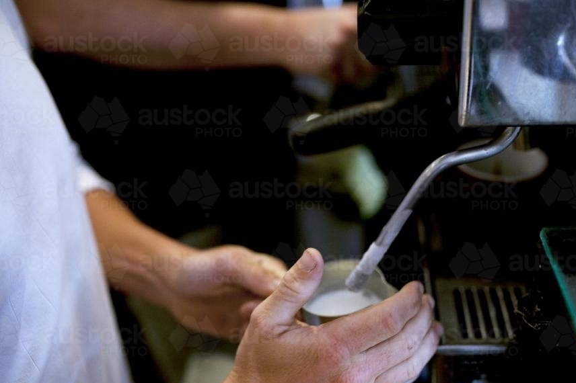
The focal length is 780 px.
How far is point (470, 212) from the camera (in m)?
0.917
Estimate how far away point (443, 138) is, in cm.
95.4
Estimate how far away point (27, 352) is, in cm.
76.0
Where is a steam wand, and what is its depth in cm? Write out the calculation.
Position in the image: (414, 195)
Endpoints: (346, 279), (518, 127)
Size in pixels = sqrt((518 - 346)^2 + (279 - 127)^2) = 230 px
Actual size ≈ 21.0 cm
Depth = focal length * actual size / size in pixels = 780 * 21.0 / 230 = 71.2 cm
